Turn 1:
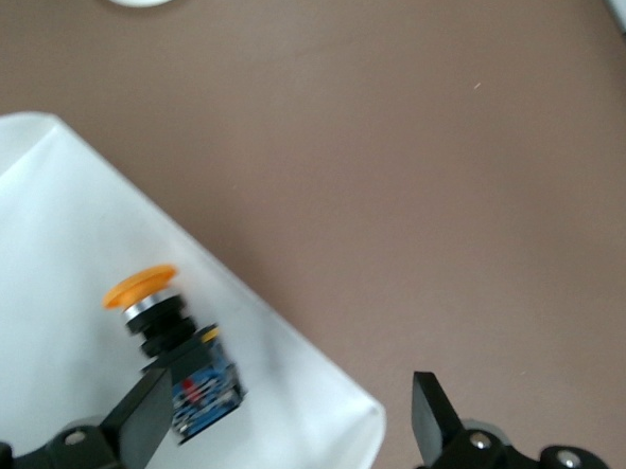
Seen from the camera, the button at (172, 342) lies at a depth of 0.194 metres.
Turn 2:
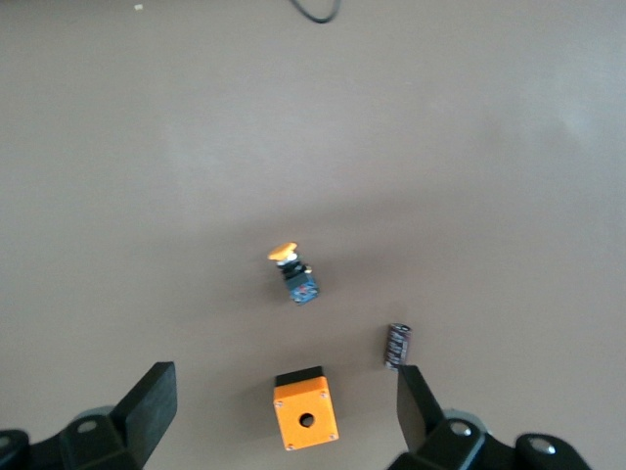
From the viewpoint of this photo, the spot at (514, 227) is 0.548 metres away.
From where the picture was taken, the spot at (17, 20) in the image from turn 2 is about 0.453 metres away.
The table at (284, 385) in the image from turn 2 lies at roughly 0.526 metres from the camera.
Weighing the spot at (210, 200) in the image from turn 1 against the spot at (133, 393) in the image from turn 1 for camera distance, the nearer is the spot at (133, 393) in the image from turn 1.
